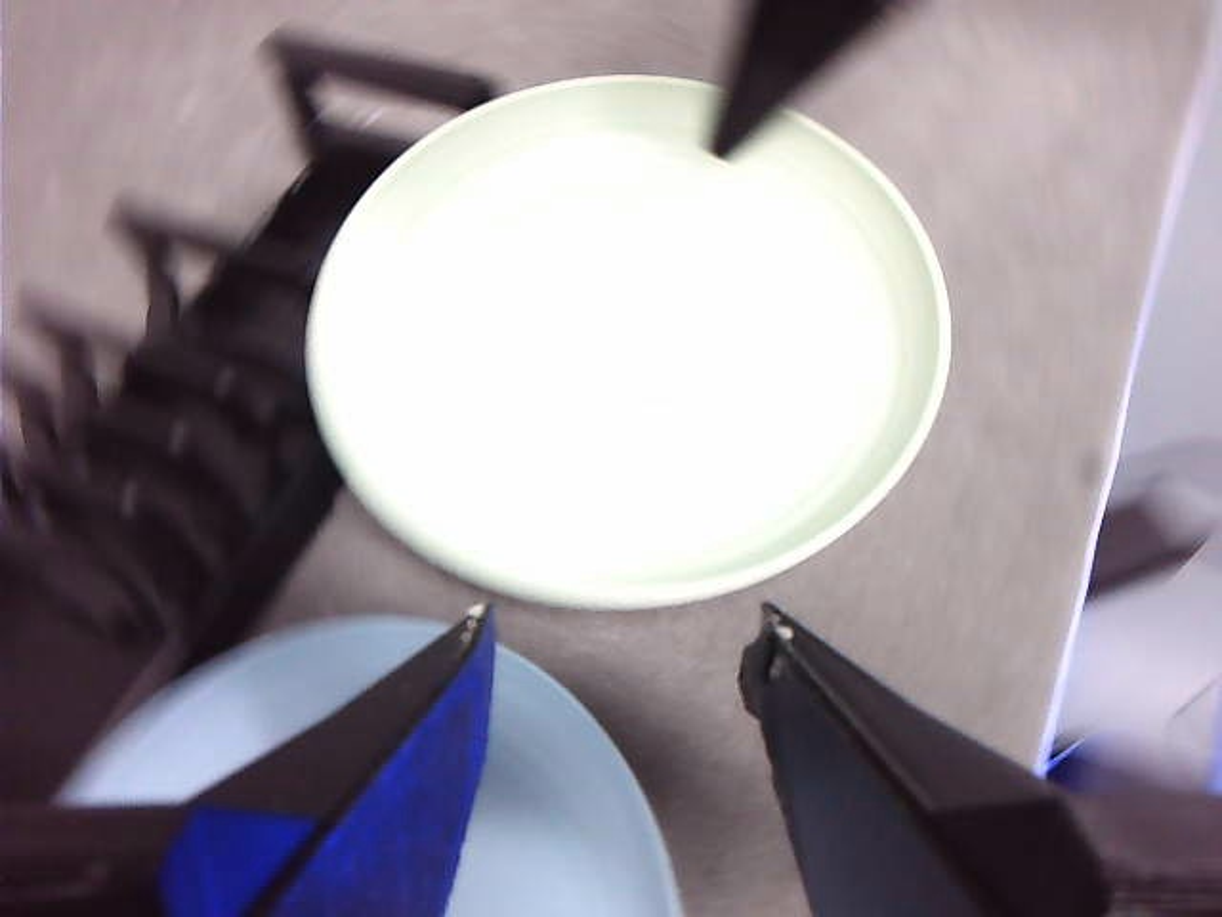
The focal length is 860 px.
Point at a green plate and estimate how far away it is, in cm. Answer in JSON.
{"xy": [631, 335], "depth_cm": 31.4}
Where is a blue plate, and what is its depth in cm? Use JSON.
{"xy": [554, 812], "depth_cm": 27.0}
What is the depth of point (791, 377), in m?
0.31
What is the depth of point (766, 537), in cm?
28.7
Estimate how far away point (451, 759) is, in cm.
10.5
